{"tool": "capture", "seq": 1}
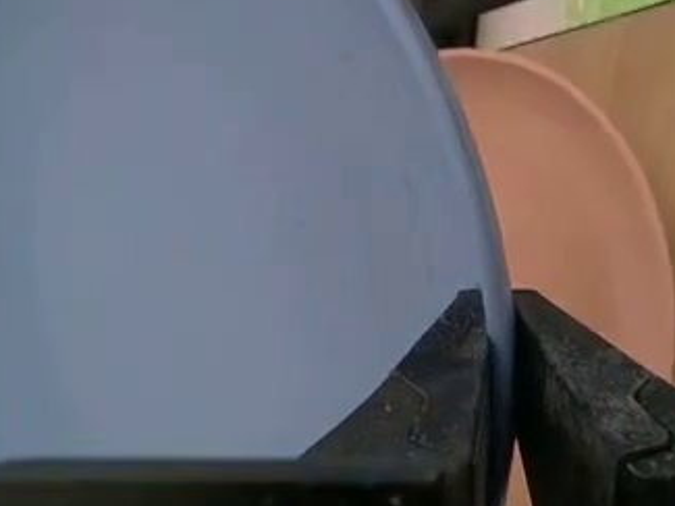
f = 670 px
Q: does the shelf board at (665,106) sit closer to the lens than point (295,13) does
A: no
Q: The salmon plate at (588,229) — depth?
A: Roughly 17.4 cm from the viewpoint.
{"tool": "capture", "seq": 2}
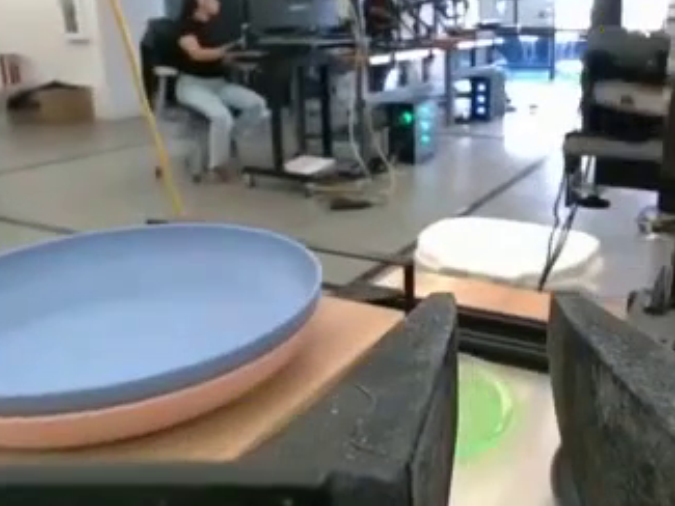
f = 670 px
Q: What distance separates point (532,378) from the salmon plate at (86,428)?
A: They're about 41.6 cm apart.
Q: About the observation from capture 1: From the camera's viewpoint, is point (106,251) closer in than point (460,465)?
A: no
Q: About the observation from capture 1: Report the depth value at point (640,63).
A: Estimated at 17.6 cm.
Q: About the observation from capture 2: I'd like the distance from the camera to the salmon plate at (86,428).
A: Maybe 27.1 cm.
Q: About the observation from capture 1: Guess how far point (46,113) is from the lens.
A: 16.6 cm.
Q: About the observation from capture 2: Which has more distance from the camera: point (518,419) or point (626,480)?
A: It's point (518,419).
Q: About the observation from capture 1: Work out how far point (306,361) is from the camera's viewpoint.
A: Maybe 13.9 cm.
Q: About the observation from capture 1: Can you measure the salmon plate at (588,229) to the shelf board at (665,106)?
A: ~3.9 cm
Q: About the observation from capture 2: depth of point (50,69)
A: 571.0 cm.
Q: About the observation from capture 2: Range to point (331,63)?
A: I'd say 418.1 cm.
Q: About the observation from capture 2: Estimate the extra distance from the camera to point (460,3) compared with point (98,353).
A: Close to 431.7 cm.
